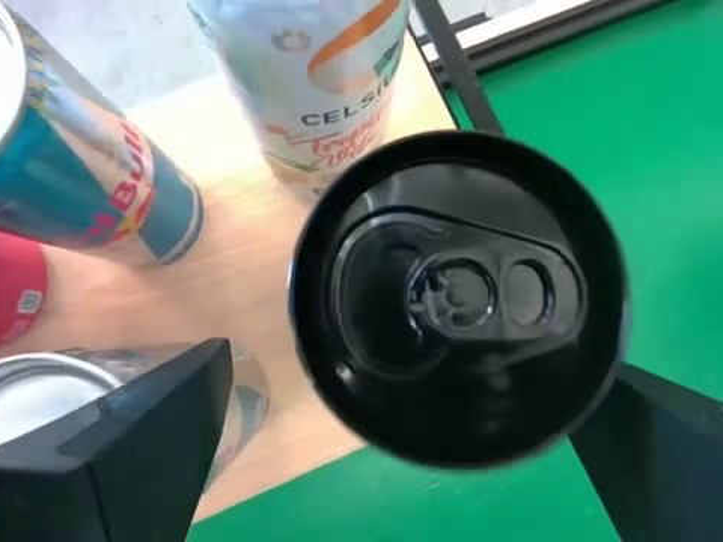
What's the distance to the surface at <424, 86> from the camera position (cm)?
~24.8 centimeters.
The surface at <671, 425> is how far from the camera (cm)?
~7.3 centimeters.
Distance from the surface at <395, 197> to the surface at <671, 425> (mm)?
~56 millimeters.
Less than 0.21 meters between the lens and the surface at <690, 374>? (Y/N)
N.
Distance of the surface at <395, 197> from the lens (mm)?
~89 millimeters.
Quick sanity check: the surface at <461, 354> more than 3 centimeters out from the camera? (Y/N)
Y.
